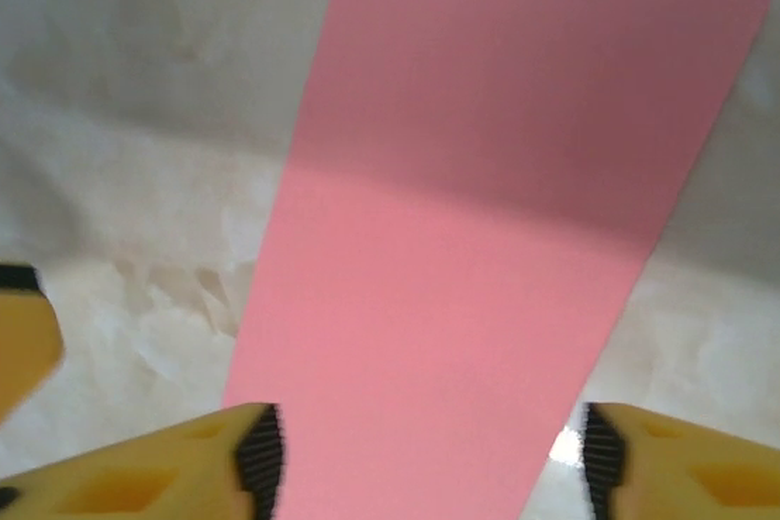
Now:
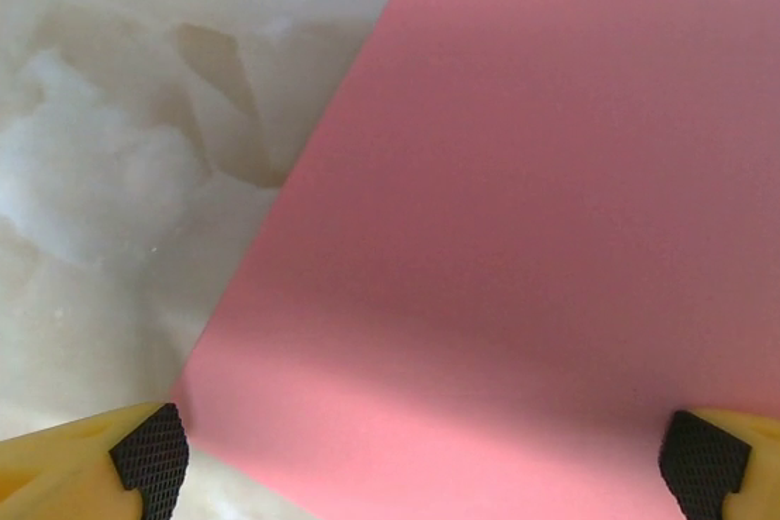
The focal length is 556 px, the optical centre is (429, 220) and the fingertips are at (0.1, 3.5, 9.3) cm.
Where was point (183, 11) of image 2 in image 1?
[198, 263]
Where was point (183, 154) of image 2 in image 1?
[204, 324]
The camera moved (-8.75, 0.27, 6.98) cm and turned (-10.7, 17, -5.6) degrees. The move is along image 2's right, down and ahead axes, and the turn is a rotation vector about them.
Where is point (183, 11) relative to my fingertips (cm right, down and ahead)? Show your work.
Same point in image 1: (198, 263)
Lens distortion: small
Without the rotation = (198, 263) rotated by (10.7, -17, 5.6) degrees = (-32, 119)
Disparity in x = -32 - 183 = -215 px
Pixels from centre = -32 - 429 = -461 px
Depth = (focal length · move right - pixels from centre · move ahead) / disparity = (556 · (-8.75) - (-461) · 6.98) / (-215) = (-4865 - (-3217.78)) / (-215) = -1647.22 / (-215) = 7.7 cm
Right of the camera = (x - centre x) · depth / focal length = (183 - 429) · 7.7 / 556 = -3.4 cm
Down from the camera = (y - centre y) · depth / focal length = (11 - 220) · 7.7 / 556 = -2.9 cm
Offset = (right, down, depth) - fingertips = (-3.4, -2.9, 7.7) - (0.1, 3.5, 9.3) = (-3.5, -6.4, -1.6) cm
Between the fingers? no
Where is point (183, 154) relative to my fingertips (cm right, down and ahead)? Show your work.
Same point in image 1: (204, 324)
Lens distortion: small
Without the rotation = (204, 324) rotated by (10.7, -17, 5.6) degrees = (-22, 193)
Disparity in x = -22 - 183 = -205 px
Pixels from centre = -22 - 429 = -451 px
Depth = (focal length · move right - pixels from centre · move ahead) / disparity = (556 · (-8.75) - (-451) · 6.98) / (-205) = (-4865 - (-3147.98)) / (-205) = -1717.02 / (-205) = 8.4 cm
Right of the camera = (x - centre x) · depth / focal length = (183 - 429) · 8.4 / 556 = -3.7 cm
Down from the camera = (y - centre y) · depth / focal length = (154 - 220) · 8.4 / 556 = -1.0 cm
Offset = (right, down, depth) - fingertips = (-3.7, -1.0, 8.4) - (0.1, 3.5, 9.3) = (-3.8, -4.5, -0.9) cm
Between the fingers? no
